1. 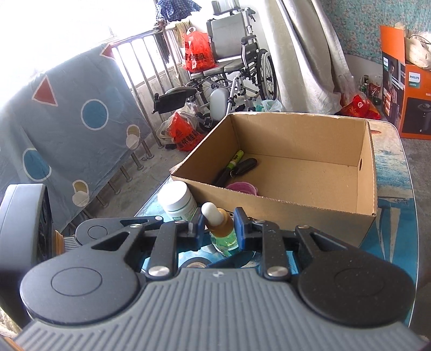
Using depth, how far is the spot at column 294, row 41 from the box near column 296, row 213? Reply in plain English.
roughly 47.8 in
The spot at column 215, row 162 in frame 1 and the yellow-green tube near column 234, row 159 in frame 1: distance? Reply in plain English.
Just about 2.5 in.
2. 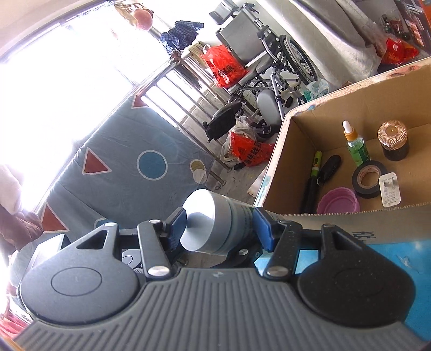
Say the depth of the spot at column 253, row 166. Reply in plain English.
The camera is 61.6 in from the spot at column 253, row 166.
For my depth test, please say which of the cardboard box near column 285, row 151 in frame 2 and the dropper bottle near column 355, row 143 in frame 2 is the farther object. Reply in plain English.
The cardboard box.
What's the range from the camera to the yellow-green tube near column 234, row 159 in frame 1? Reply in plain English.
Looks like 19.3 in.
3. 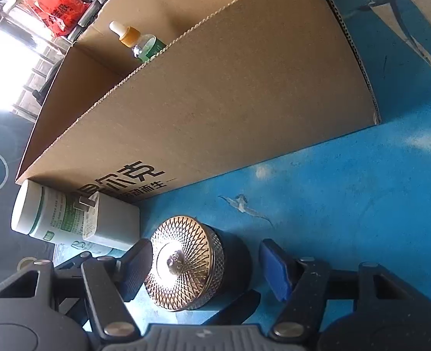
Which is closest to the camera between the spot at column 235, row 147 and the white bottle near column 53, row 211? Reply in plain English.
The nearer one is the spot at column 235, row 147.
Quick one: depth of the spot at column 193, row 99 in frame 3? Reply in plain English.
Somewhere near 5.8 in.
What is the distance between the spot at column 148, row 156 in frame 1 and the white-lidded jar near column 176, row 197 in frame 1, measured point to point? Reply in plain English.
About 59.7 in, straight-line.
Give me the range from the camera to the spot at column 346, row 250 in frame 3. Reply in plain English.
That's 5.8 in.
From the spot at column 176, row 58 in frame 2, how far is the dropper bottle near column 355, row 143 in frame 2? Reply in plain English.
I'd say 73.2 in.
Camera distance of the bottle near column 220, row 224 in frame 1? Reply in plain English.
5.2 in.
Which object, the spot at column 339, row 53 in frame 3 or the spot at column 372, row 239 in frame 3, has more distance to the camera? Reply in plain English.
My answer is the spot at column 372, row 239 in frame 3.
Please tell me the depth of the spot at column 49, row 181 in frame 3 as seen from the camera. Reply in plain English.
Somewhere near 9.7 in.
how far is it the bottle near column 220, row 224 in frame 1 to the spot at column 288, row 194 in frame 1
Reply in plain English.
Around 11.3 in, point to point.
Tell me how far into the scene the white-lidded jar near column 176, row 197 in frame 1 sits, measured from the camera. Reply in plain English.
12.1 in from the camera.
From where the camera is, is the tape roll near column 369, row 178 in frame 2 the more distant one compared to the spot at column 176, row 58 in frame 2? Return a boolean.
False
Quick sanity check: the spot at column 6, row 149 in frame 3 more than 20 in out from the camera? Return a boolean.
True
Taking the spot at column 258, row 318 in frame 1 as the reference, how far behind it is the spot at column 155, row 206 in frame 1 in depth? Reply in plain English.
It's 17.0 in deeper.
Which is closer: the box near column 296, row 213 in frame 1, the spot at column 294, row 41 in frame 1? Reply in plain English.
Closer: the box near column 296, row 213 in frame 1
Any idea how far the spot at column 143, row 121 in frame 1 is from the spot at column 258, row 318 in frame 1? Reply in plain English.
About 67.7 in.
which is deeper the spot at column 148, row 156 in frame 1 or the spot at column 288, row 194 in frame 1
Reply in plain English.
The spot at column 148, row 156 in frame 1 is farther.
